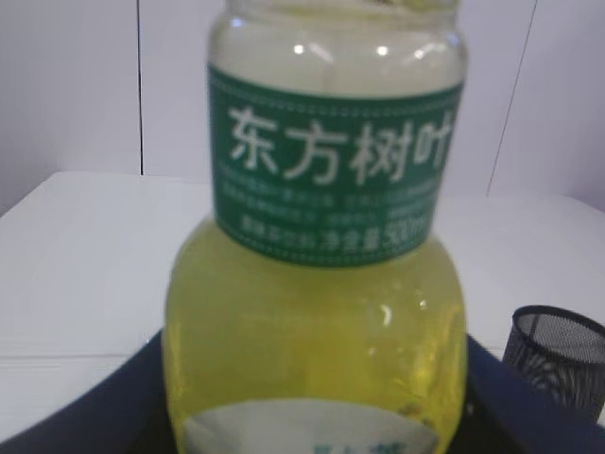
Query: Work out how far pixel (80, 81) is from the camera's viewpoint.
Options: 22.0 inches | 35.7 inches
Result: 35.7 inches
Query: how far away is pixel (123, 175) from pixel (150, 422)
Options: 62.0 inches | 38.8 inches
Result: 38.8 inches
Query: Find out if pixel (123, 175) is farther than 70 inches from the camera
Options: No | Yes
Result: No
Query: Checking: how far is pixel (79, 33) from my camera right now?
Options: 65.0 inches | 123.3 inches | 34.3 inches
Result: 34.3 inches
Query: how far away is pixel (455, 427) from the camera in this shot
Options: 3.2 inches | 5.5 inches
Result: 3.2 inches
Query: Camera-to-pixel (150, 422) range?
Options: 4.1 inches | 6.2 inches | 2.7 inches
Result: 2.7 inches
